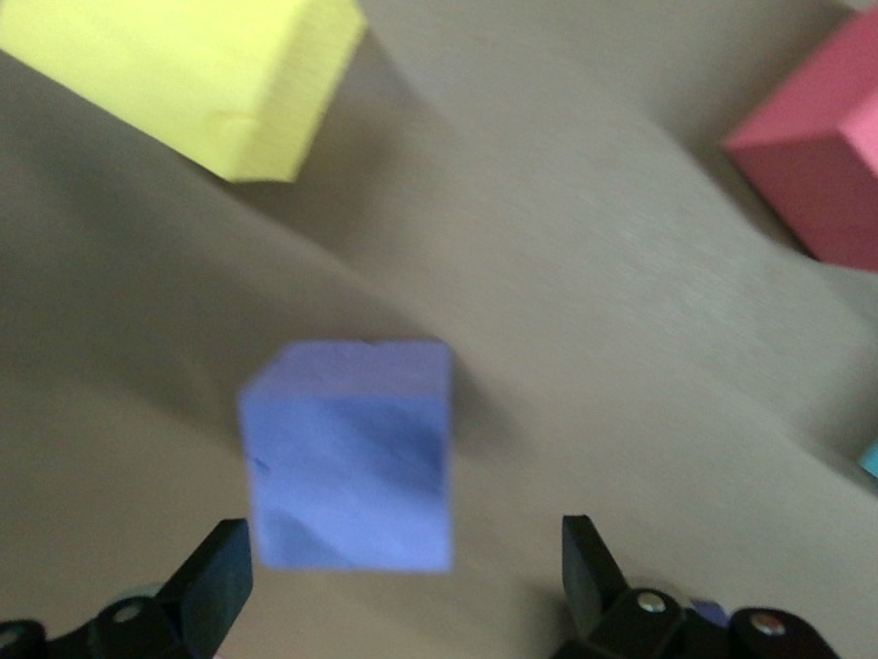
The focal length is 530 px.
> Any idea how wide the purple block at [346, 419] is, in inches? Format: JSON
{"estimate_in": 2.3}
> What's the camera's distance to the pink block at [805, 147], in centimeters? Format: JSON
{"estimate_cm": 14.8}
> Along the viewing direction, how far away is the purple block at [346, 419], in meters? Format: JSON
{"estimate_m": 0.151}
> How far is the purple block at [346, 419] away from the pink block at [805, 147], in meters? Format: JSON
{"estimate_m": 0.151}
